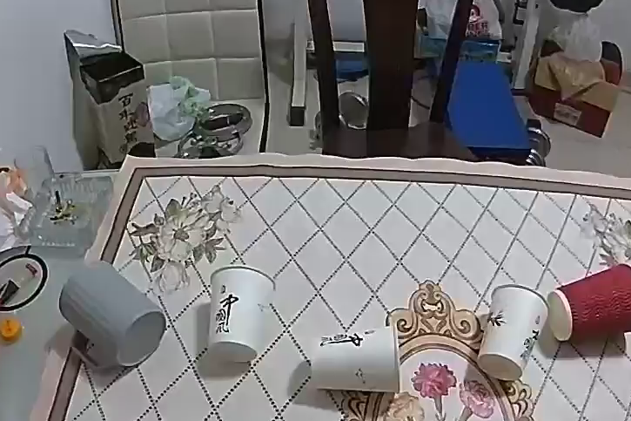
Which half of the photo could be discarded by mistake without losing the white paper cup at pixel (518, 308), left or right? Left.
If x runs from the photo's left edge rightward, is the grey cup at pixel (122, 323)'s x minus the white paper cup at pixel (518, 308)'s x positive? No.
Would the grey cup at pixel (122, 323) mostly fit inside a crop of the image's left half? Yes.
